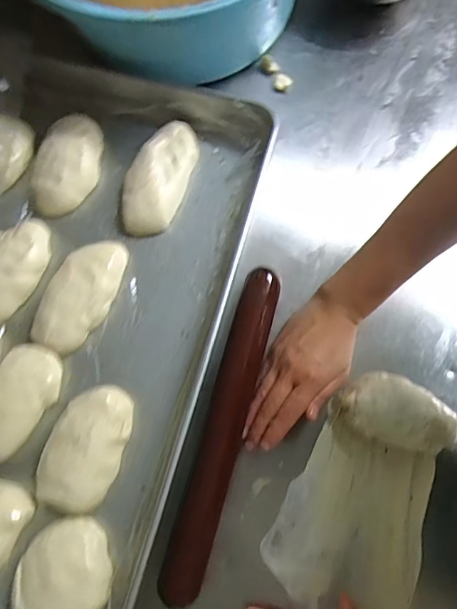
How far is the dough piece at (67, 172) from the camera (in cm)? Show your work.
Edges: (75, 114), (59, 217)
Real span ≈ 11.9 cm
Span in the image = √((75 − 59)² + (217 − 114)²) = 104 px
Focal length ≈ 430 px
Depth = focal length × real span / span in the image = 430 × 11.9 / 104 = 49.2 cm
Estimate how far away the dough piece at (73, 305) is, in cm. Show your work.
Edges: (114, 241), (58, 354)
Real span ≈ 13.7 cm
Span in the image = √((114 − 58)² + (354 − 241)²) = 126 px
Depth = focal length × real span / span in the image = 430 × 13.7 / 126 = 46.8 cm
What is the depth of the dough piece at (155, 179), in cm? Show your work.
Edges: (179, 121), (135, 237)
Real span ≈ 14.2 cm
Span in the image = √((179 − 135)² + (237 − 121)²) = 124 px
Depth = focal length × real span / span in the image = 430 × 14.2 / 124 = 49.2 cm
